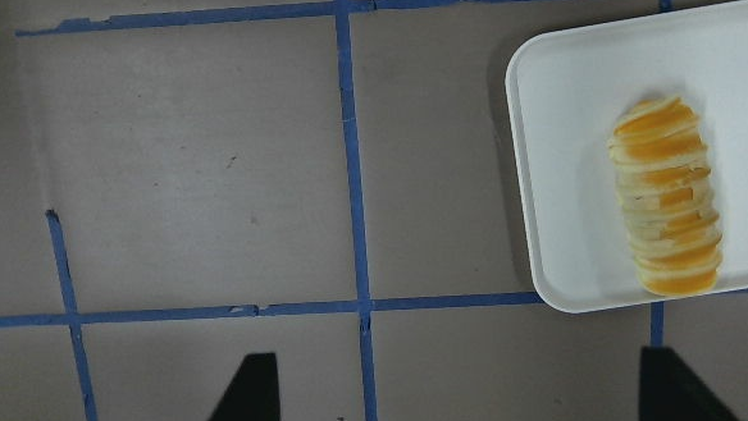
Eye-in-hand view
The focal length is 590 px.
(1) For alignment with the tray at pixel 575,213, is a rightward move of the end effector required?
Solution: yes
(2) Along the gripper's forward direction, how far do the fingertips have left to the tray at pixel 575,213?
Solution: For the fingertips to be even with the tray at pixel 575,213, the arm must advance 30.5 centimetres.
